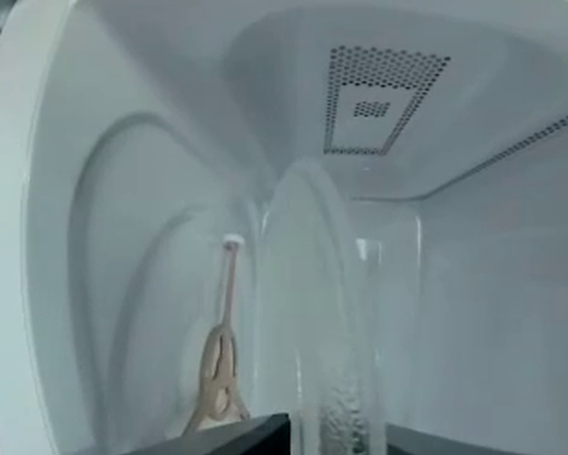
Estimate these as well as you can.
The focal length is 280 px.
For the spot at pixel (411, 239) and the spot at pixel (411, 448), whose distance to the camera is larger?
spot at pixel (411, 239)
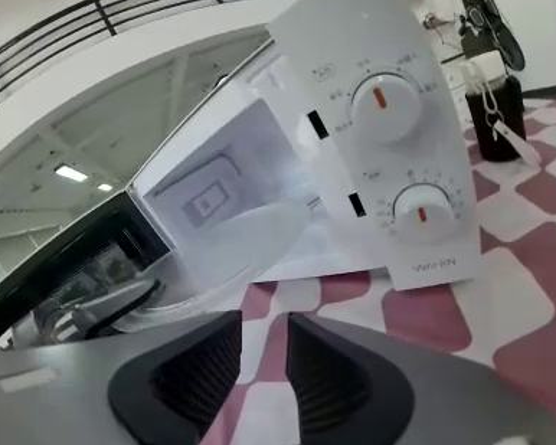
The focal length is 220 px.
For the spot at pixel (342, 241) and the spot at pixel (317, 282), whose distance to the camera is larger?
spot at pixel (317, 282)
